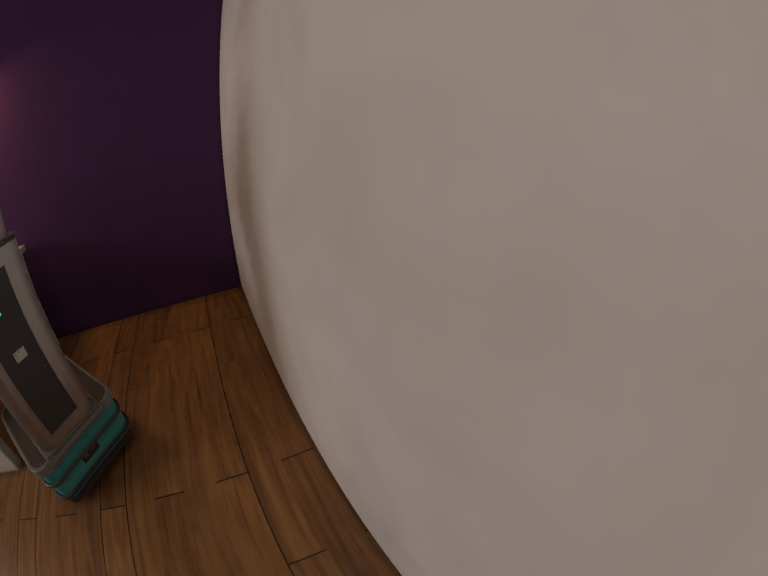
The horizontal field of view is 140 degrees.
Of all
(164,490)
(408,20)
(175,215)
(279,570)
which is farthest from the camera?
(175,215)

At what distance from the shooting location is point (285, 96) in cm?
41.7

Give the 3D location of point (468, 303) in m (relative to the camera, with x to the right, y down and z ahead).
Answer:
(0.056, 0.010, 0.202)

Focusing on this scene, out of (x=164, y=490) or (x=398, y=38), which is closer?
(x=398, y=38)

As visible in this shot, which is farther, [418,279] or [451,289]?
[418,279]

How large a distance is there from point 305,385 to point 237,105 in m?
0.930

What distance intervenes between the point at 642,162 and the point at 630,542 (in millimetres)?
216

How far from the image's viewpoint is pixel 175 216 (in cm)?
159.5

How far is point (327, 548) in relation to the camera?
688mm

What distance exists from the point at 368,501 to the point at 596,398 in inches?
26.15

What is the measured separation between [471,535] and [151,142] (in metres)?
2.106

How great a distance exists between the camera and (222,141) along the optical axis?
1524 millimetres

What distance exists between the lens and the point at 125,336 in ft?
4.793

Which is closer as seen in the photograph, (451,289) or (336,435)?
(451,289)

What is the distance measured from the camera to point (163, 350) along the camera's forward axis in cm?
140.2

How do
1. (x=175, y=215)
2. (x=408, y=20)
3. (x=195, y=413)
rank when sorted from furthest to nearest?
1. (x=175, y=215)
2. (x=195, y=413)
3. (x=408, y=20)

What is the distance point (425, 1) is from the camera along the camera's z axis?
0.485 ft

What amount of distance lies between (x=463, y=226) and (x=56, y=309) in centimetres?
248.9

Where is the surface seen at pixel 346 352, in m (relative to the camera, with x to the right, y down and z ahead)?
(-0.053, 0.091, 0.435)

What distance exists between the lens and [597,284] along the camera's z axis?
121 millimetres

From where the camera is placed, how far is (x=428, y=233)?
8.65 inches

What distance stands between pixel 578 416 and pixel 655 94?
6.38 inches

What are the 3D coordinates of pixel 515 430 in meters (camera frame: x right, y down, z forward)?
(0.090, 0.097, 0.186)
